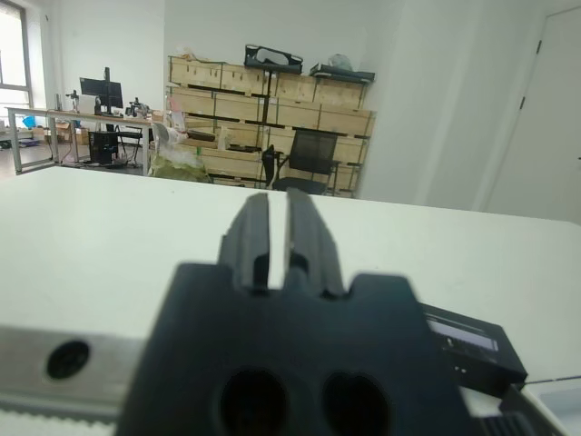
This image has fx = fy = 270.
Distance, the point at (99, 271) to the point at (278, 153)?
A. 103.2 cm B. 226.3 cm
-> B. 226.3 cm
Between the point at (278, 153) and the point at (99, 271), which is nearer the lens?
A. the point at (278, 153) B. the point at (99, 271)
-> B. the point at (99, 271)
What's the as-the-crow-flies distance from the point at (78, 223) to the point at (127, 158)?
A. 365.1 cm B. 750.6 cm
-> A. 365.1 cm
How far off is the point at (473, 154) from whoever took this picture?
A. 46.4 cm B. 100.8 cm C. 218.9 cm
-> C. 218.9 cm
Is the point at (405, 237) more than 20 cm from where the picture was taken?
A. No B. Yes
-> B. Yes
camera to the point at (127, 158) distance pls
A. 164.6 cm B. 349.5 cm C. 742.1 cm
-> B. 349.5 cm
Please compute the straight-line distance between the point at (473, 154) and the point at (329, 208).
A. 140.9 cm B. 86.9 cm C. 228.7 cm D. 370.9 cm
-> C. 228.7 cm
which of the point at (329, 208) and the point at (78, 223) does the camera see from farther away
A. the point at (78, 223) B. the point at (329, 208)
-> B. the point at (329, 208)
